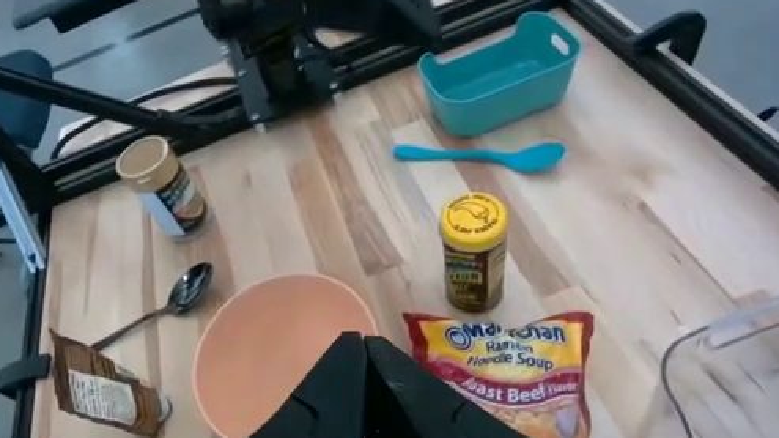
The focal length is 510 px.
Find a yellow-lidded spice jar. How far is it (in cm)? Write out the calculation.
Location: (476, 216)
Edges: (444, 252), (505, 252)
Apparent size = 505 - 444 = 61 px
Real size: about 4.6 cm
Depth = focal length * real size / apparent size = 510 * 4.6 / 61 = 38.5 cm
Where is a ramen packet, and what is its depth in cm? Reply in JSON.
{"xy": [513, 369], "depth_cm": 35.4}
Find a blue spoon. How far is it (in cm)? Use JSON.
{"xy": [534, 158], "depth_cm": 52.1}
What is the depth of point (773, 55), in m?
1.61
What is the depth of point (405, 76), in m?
0.66
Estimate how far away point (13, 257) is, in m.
1.96
